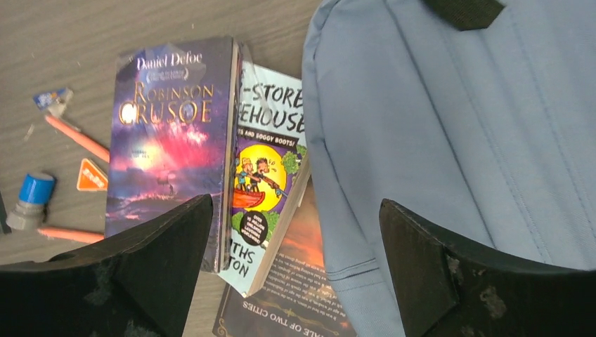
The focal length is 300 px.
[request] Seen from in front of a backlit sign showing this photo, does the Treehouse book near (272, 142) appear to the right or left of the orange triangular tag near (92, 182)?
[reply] Right
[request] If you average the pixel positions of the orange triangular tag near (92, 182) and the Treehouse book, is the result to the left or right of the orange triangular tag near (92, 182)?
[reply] Right
